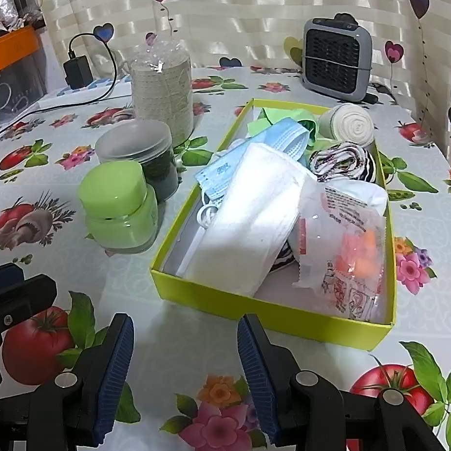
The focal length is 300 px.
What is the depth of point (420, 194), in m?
0.236
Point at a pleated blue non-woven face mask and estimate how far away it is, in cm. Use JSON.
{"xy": [286, 136], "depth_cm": 18.1}
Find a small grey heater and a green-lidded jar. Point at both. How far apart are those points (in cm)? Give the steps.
Small grey heater: pixel (337, 48), depth: about 34.0 cm
Green-lidded jar: pixel (118, 200), depth: about 20.0 cm
Offset in the image plane: about 39.2 cm
Depth offset = 34.0 - 20.0 = 14.0 cm
Total distance = sqrt(offset in the image plane^2 + depth offset^2) = sqrt(39.2^2 + 14.0^2) = 41.6 cm
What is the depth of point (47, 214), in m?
0.300
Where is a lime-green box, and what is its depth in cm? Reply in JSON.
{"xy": [294, 319], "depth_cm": 15.9}
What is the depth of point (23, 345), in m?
0.198
